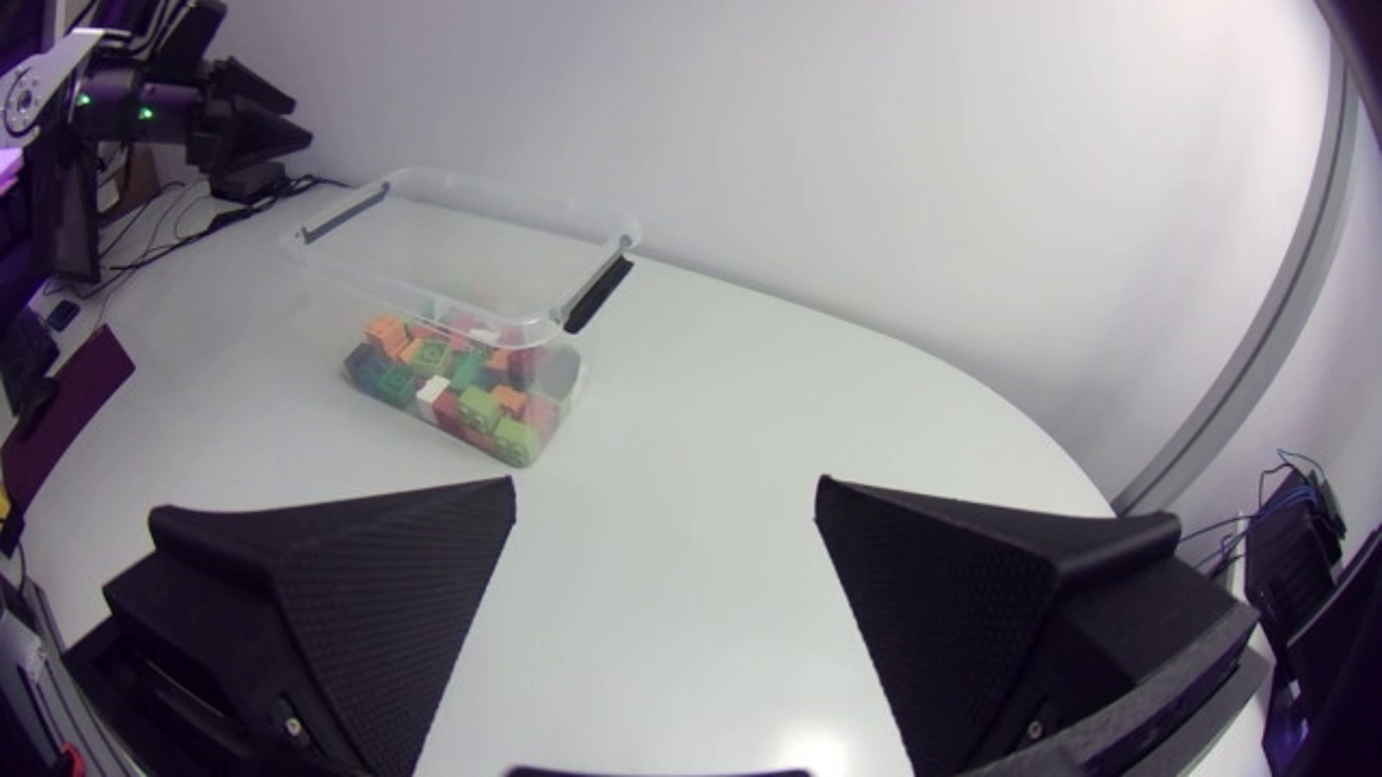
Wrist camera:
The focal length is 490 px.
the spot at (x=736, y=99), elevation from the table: 25.3cm
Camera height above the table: 35.1cm
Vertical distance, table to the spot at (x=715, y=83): 26.8cm
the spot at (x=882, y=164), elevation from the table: 22.7cm
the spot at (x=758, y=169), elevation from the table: 16.7cm
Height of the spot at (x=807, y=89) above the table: 29.1cm
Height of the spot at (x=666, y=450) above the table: 0.0cm
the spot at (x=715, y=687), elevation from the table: 0.0cm
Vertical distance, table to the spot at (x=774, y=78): 29.3cm
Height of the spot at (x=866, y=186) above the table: 19.2cm
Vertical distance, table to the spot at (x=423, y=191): 15.7cm
